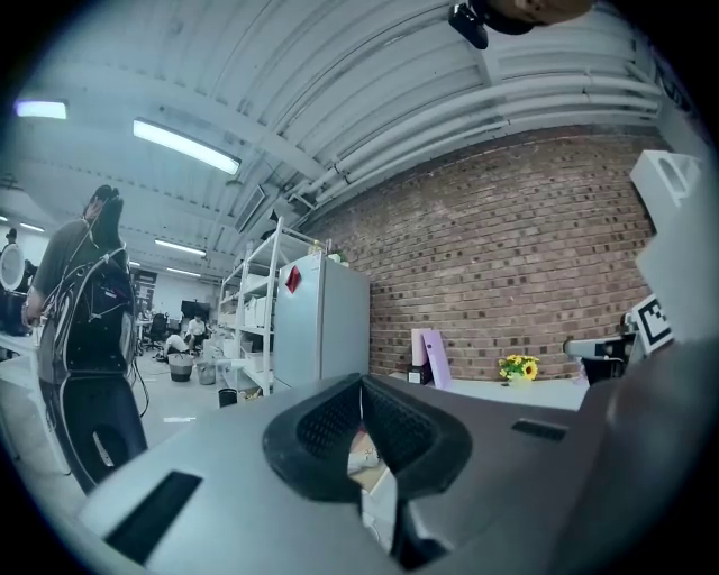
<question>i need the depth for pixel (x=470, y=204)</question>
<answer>The depth is 103.9 cm.</answer>
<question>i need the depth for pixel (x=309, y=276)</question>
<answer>The depth is 103.1 cm.</answer>
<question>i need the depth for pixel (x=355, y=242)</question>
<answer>The depth is 173.1 cm.</answer>
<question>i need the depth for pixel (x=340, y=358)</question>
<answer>The depth is 105.3 cm.</answer>
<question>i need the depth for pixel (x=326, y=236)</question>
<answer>The depth is 209.8 cm.</answer>
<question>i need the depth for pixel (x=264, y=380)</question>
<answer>The depth is 115.2 cm.</answer>
